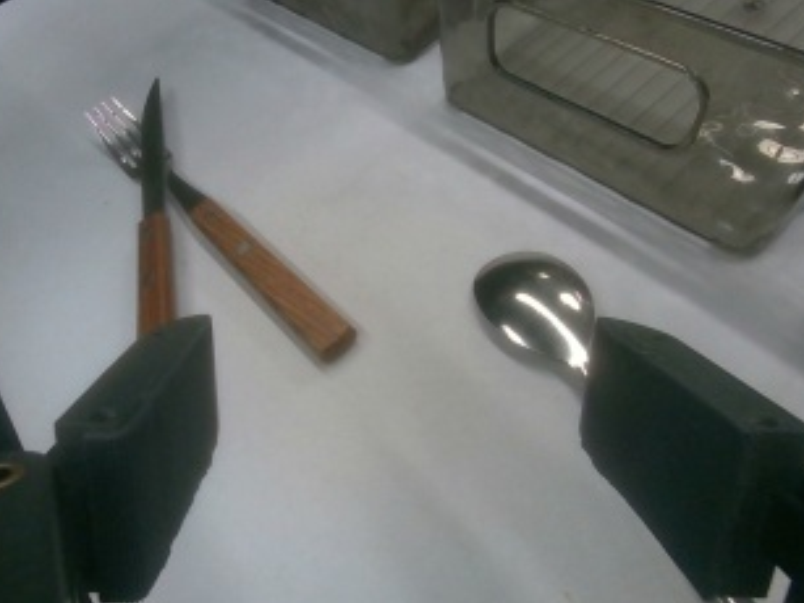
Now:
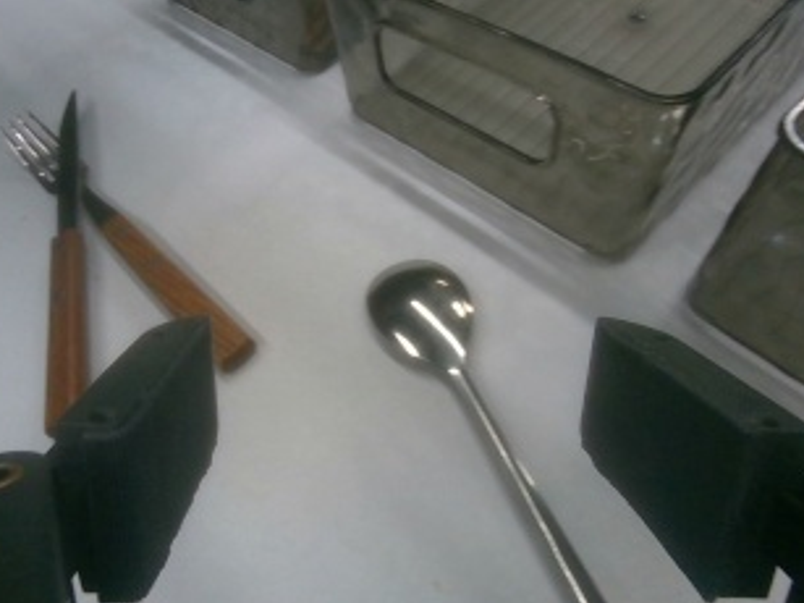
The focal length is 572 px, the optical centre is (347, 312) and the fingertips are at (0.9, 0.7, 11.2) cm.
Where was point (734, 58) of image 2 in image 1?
out of view
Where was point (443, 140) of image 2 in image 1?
[552, 126]
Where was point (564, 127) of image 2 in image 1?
[709, 108]
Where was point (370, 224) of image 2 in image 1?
[472, 213]
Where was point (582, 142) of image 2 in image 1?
[724, 126]
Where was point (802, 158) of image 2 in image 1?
out of view
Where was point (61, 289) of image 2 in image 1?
[150, 273]
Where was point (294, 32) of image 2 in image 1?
[387, 22]
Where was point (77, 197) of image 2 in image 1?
[163, 183]
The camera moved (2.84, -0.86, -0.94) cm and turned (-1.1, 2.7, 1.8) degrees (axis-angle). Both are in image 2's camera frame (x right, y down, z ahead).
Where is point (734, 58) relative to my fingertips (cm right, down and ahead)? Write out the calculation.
In image 1: out of view, so can't triangulate
Estimated depth ≈ 15.3 cm
Right of the camera ≈ 10.5 cm
Down from the camera ≈ -6.9 cm
Offset = (right, down, depth) - fingertips = (10.5, -6.9, 15.3) - (0.9, 0.7, 11.2) = (9.6, -7.6, 4.1) cm
Between the fingers? no
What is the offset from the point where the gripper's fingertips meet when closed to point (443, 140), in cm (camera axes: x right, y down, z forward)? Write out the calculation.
In image 1: (552, 126)
Lens distortion: small
With the camera's turn undone = (552, 126) rotated by (1.1, -2.7, -1.8) degrees = (517, 111)
Shift in x = 517 - 443 = 74 px
Pixels from centre = 517 - 347 = 170 px
Depth = (focal length · move right - pixels from centre · move ahead) / shift = (572 · 2.84 - 170 · (-0.94)) / 74 = (1624.48 - (-159.8)) / 74 = 1784.28 / 74 = 24.1 cm
Right of the camera = (x - centre x) · depth / focal length = (443 - 347) · 24.1 / 572 = 4.0 cm
Down from the camera = (y - centre y) · depth / focal length = (140 - 312) · 24.1 / 572 = -7.2 cm
Offset = (right, down, depth) - fingertips = (4.0, -7.2, 24.1) - (0.9, 0.7, 11.2) = (3.1, -7.9, 12.9) cm
Between the fingers? no
